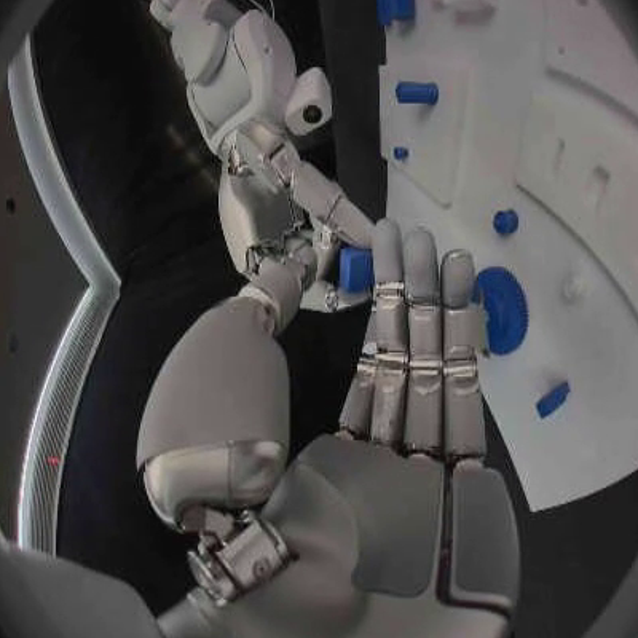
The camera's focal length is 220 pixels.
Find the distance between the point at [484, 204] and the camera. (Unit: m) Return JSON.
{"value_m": 0.14}

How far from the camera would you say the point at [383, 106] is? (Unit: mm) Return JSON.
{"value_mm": 225}

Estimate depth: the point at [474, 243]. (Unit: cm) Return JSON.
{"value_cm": 16}

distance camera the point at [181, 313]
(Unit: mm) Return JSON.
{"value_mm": 1026}

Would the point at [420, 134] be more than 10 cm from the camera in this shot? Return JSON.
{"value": true}

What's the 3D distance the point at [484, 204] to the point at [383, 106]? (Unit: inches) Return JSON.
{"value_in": 7}

